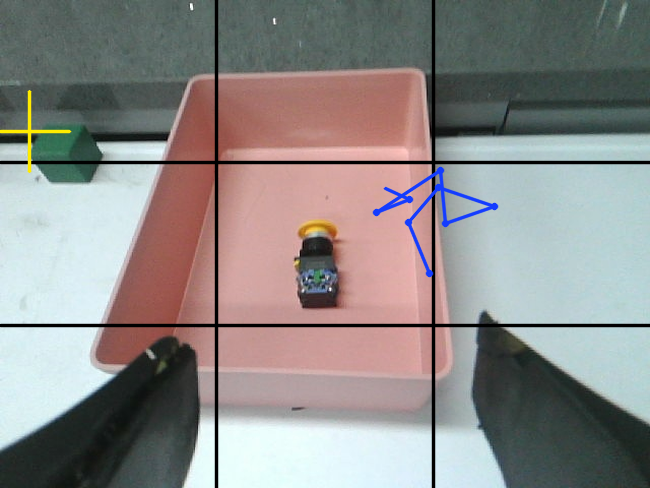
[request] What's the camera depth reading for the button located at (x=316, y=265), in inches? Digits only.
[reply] 17.5
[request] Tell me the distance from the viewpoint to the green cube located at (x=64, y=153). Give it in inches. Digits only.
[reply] 21.3
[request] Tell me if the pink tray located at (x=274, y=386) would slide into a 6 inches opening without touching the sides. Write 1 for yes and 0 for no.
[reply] 0
